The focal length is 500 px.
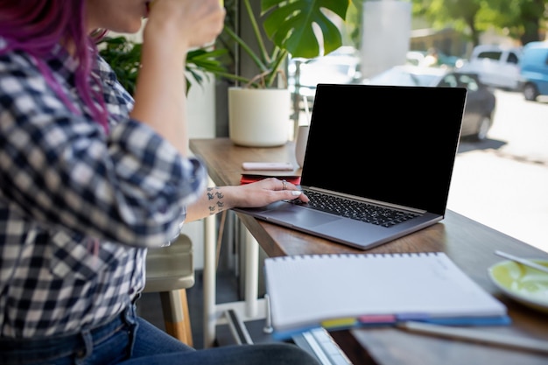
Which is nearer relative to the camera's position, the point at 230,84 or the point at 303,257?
the point at 303,257

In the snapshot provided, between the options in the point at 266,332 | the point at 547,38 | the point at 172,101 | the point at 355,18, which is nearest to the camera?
the point at 172,101

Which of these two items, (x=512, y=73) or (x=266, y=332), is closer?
(x=512, y=73)

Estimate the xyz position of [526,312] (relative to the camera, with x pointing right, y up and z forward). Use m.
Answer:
(0.29, -0.15, 0.59)

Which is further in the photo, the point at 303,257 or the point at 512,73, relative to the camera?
the point at 512,73

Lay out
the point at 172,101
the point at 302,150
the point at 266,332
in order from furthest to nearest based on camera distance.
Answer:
the point at 266,332 → the point at 302,150 → the point at 172,101

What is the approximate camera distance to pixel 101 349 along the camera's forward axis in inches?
29.9

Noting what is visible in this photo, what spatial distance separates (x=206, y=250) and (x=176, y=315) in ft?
1.23

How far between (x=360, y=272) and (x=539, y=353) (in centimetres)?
22

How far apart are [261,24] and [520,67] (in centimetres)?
129

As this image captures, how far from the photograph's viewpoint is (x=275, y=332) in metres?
0.52

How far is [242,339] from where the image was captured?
1811mm

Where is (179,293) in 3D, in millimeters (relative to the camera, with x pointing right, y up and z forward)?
(-287, -339, 1539)

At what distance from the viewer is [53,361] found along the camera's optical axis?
70 cm

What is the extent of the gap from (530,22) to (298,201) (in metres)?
0.69

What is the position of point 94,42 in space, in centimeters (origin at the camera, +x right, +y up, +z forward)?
(-29, 22, 81)

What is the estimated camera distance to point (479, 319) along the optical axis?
554 millimetres

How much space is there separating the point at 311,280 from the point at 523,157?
33.6 inches

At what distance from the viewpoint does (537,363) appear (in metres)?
0.48

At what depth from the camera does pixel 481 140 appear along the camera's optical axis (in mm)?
1349

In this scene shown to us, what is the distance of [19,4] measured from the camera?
604mm

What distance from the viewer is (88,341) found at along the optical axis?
0.72m

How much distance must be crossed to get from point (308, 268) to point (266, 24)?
1.09 meters
